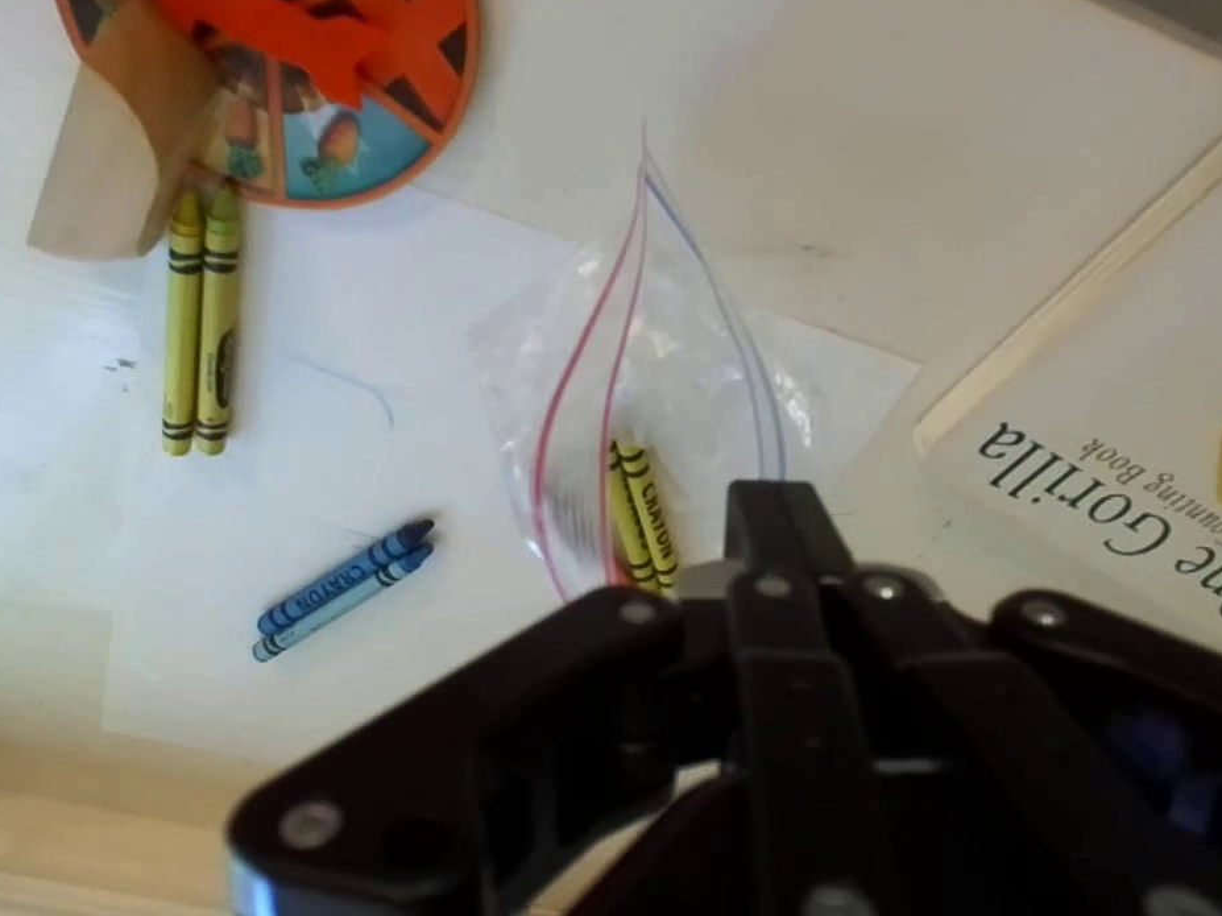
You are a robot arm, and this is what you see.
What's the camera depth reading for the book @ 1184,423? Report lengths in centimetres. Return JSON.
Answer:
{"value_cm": 27.8}
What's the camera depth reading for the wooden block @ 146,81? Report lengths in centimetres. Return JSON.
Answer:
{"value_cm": 21.2}
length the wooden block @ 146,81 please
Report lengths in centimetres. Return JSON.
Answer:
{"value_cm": 6.1}
